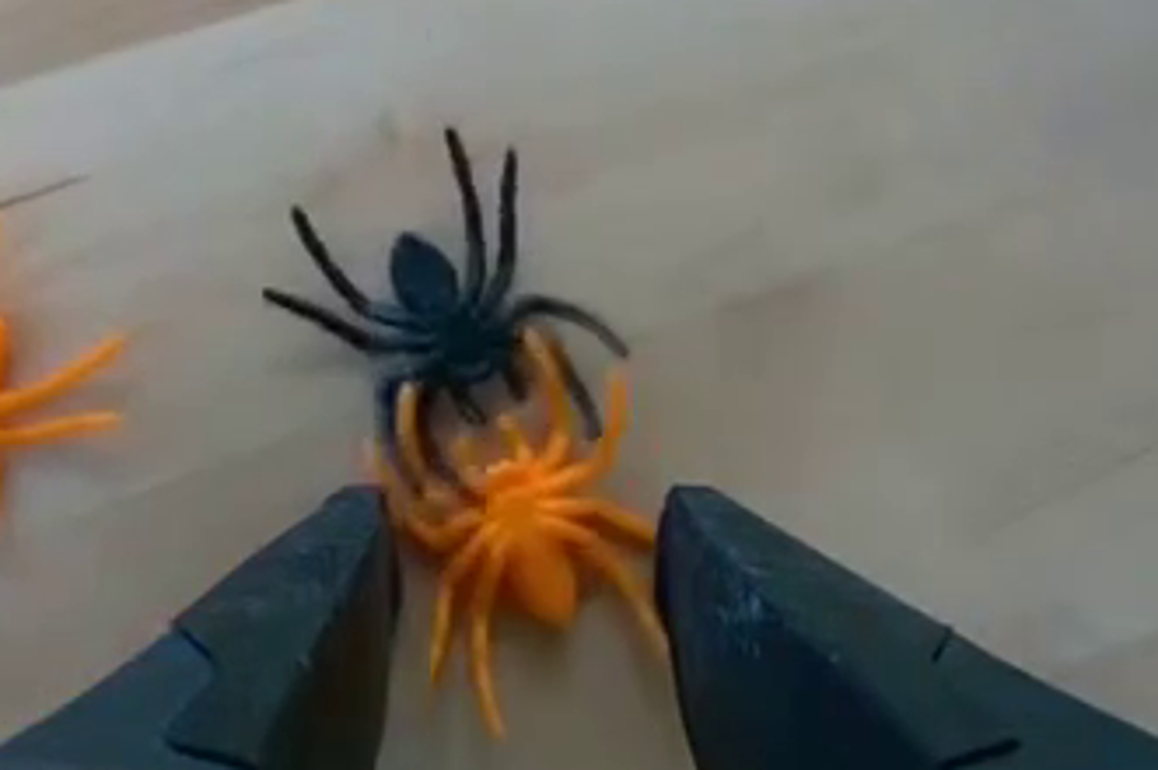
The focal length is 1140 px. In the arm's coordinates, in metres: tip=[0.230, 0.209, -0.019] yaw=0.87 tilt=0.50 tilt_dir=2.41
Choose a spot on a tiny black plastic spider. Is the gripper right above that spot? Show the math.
Tiny black plastic spider: pixel (449, 323)
Going straight down, the gripper lands at: (542, 547)
Offset right in the image ≈ -0.010 m
Offset up in the image ≈ 0.021 m
Image right, in the arm's axes = (cos(yaw), sin(yaw)) = (cos(0.87), sin(0.87)) = (0.645, 0.764)
Image up, in the arm's axes = (-sin(yaw), cos(yaw)) = (-0.764, 0.645)
Move = offset right × image right + offset up × image up = -0.010 × (0.645, 0.764) + 0.021 × (-0.764, 0.645) = (-0.022, 0.006) m
Target = tip + move = (0.230, 0.209) + (-0.022, 0.006) = (0.208, 0.215) m
Distance to move = √((-0.022)² + 0.006²) = 0.023 m
Lined up (within 0.02 m)? 0.023 ≥ 0.02, so no
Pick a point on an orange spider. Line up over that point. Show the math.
Orange spider: pixel (519, 519)
Going straight down, the gripper lands at: (542, 547)
Offset right in the image ≈ -0.003 m
Offset up in the image ≈ 0.002 m
Image right, in the arm's axes = (cos(yaw), sin(yaw)) = (cos(0.87), sin(0.87)) = (0.645, 0.764)
Image up, in the arm's axes = (-sin(yaw), cos(yaw)) = (-0.764, 0.645)
Move = offset right × image right + offset up × image up = -0.003 × (0.645, 0.764) + 0.002 × (-0.764, 0.645) = (-0.003, -0.001) m
Target = tip + move = (0.230, 0.209) + (-0.003, -0.001) = (0.227, 0.208) m
Distance to move = √((-0.003)² + (-0.001)²) = 0.003 m
Lined up before moving (within 0.02 m)? 0.003 < 0.02, so yes
